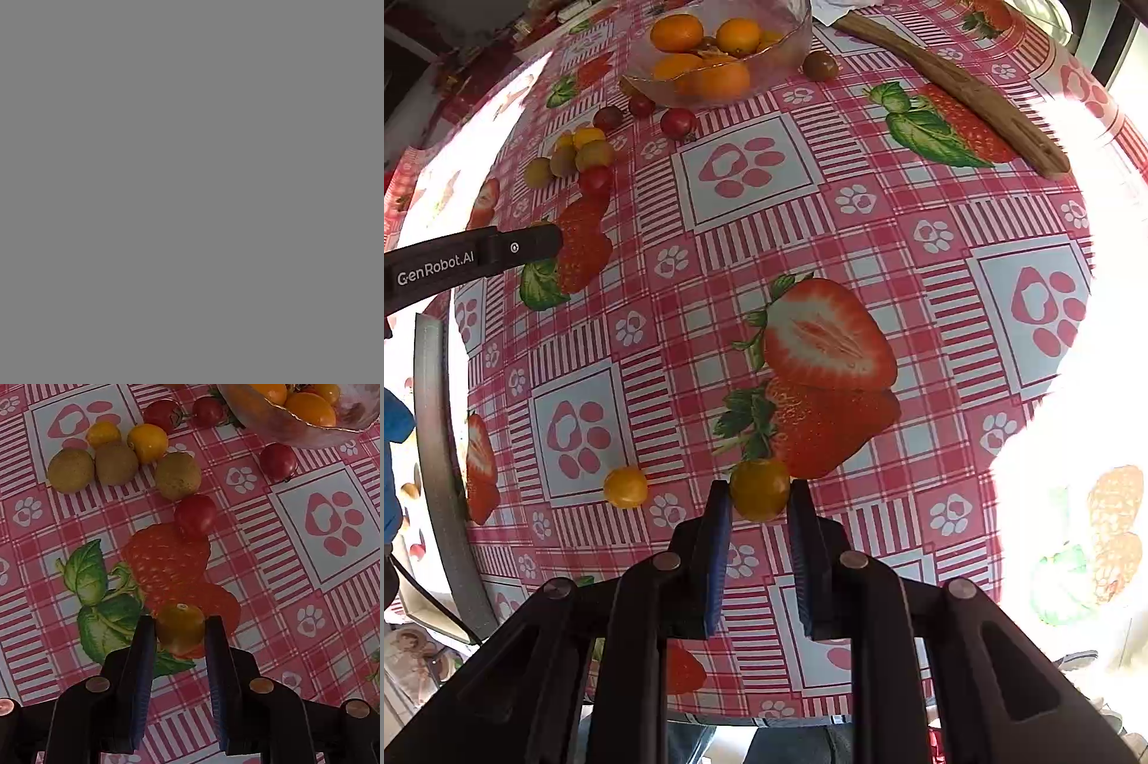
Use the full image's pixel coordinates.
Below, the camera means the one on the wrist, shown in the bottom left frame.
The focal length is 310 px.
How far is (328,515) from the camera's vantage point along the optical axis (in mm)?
188

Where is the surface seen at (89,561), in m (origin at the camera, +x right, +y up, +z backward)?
(-0.054, 0.006, -0.164)

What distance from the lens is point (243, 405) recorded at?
160 millimetres

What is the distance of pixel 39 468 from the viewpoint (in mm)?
171

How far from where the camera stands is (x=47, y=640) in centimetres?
15.3

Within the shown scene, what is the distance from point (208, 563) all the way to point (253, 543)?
0.095 ft

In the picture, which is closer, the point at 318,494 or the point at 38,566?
the point at 38,566

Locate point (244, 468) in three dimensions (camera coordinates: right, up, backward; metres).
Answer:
(0.035, 0.066, -0.187)

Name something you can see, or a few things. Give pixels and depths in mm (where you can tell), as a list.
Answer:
- clear glass bowl (294, 434)
- pink-checked strawberry-print tablecloth (330, 523): 187 mm
- small round yellow-orange tomato (180, 627): 118 mm

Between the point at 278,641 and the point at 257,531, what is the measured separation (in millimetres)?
64

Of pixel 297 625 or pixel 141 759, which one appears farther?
pixel 297 625

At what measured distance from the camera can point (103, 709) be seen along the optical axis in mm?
71

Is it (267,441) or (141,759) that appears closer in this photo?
(141,759)

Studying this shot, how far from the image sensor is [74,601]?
0.522ft

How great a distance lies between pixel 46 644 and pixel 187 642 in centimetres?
8.3

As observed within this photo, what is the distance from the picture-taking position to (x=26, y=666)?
0.488ft

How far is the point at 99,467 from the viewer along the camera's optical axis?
0.518 feet

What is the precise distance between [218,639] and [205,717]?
3.09 inches
